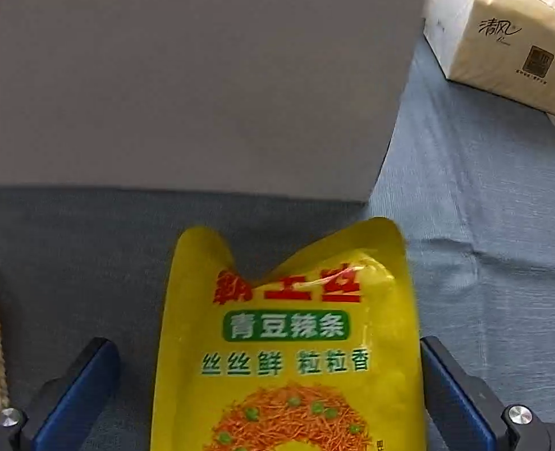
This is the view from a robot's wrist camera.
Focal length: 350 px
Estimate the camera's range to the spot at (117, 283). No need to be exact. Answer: 0.13 metres.
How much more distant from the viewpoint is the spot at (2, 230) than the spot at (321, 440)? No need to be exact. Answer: 0.06 metres.
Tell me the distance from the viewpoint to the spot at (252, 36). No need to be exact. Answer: 0.09 metres.
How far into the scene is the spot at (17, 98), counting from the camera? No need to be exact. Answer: 0.11 metres.
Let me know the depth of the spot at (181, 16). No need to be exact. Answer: 0.09 metres.
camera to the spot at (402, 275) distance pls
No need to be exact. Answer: 0.11 metres.
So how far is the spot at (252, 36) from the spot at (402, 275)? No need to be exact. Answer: 0.09 metres.
